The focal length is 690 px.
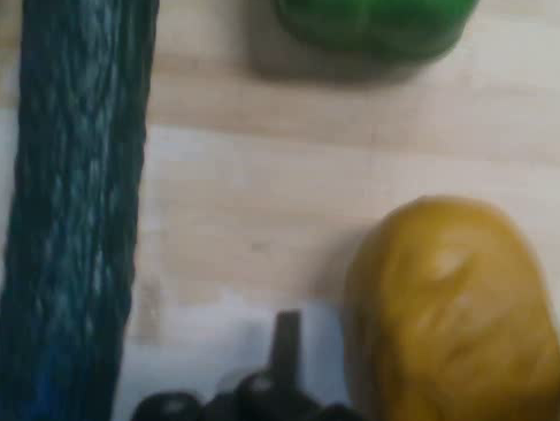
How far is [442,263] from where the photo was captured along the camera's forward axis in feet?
0.530

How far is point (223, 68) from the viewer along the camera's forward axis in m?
0.227

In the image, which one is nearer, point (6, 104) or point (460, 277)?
point (460, 277)

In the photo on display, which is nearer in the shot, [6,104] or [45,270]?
[45,270]

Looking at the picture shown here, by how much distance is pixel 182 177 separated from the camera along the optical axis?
0.225m

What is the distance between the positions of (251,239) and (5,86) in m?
0.093

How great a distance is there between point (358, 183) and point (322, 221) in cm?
1.7

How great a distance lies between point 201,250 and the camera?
0.223m

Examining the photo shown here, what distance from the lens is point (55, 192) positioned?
0.197 metres

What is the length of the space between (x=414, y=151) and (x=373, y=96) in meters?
0.023

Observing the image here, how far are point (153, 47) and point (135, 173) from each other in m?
0.041

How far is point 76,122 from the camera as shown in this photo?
199mm

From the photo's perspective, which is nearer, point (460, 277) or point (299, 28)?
point (460, 277)

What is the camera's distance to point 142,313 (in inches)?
8.68

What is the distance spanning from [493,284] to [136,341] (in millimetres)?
114

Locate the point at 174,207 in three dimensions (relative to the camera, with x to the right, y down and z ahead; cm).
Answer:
(-3.4, -0.1, 22.4)

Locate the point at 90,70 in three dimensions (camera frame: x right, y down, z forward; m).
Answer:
(-0.053, -0.040, 0.200)

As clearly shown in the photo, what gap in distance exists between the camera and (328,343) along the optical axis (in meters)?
0.218

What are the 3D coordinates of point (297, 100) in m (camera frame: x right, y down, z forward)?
(0.006, -0.036, 0.227)

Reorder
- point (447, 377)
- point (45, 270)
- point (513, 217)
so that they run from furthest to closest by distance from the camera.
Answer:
point (513, 217), point (45, 270), point (447, 377)

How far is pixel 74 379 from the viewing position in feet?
0.639

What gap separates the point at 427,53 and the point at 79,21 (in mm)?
102

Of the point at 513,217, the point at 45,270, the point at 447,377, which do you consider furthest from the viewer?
the point at 513,217
